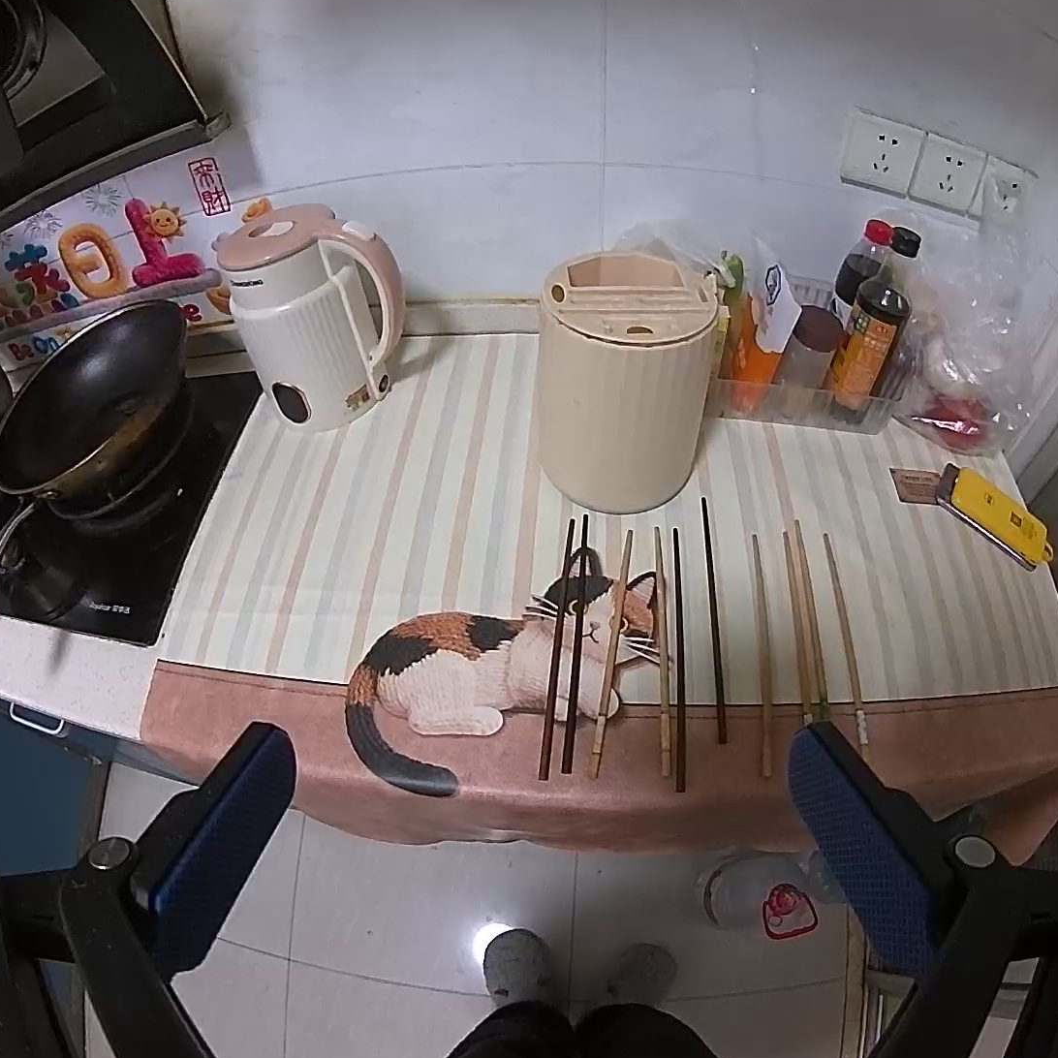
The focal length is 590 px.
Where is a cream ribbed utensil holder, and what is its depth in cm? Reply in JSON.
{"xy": [624, 363], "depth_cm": 45.2}
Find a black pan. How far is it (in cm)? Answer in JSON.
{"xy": [97, 402], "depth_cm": 65.2}
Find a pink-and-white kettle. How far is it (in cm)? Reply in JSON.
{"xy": [291, 266], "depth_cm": 51.4}
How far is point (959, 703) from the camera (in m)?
0.48
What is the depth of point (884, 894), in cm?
6.9
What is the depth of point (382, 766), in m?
0.48
